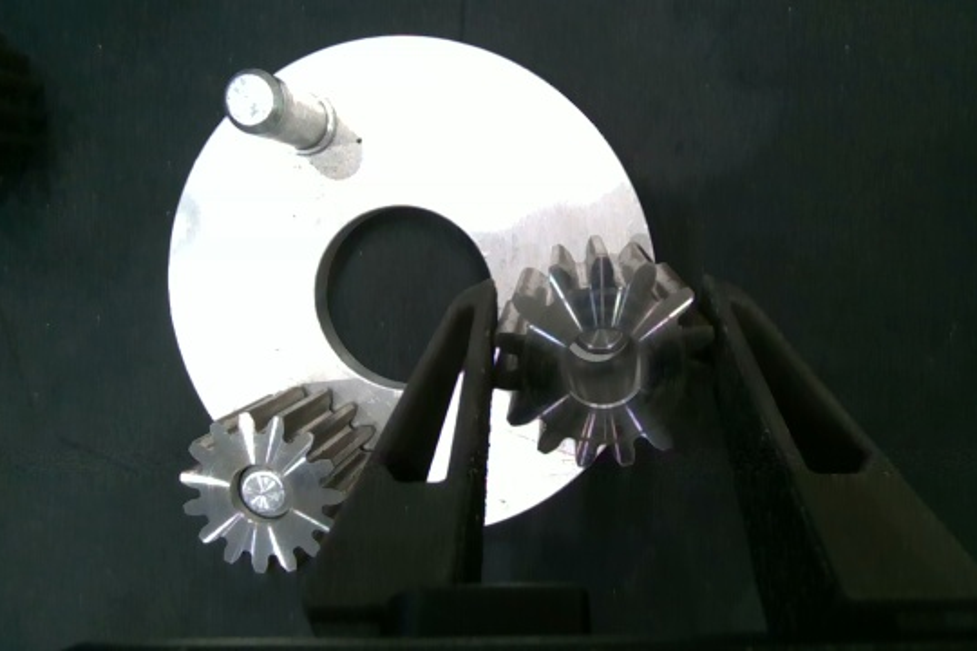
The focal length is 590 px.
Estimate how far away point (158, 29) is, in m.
0.163
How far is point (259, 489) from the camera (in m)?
0.143
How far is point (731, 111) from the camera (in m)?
0.155
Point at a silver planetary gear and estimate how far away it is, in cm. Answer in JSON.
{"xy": [279, 454], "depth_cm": 14.2}
